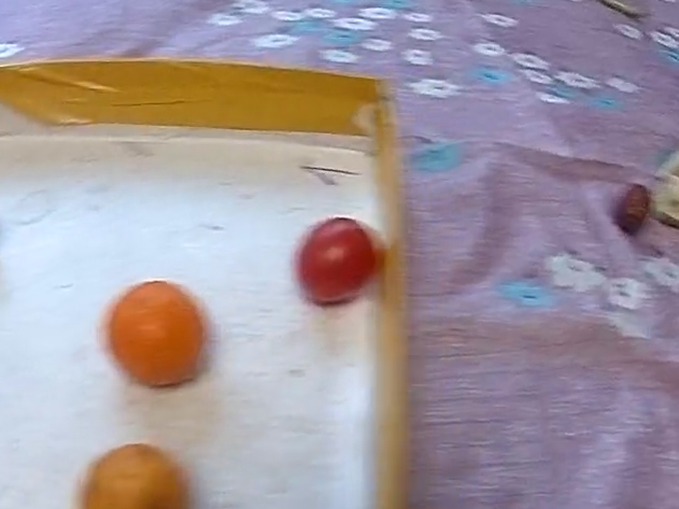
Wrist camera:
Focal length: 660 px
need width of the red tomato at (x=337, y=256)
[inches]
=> 1.2
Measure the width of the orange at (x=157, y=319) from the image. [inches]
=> 1.3
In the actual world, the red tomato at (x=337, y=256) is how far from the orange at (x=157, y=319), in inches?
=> 2.7
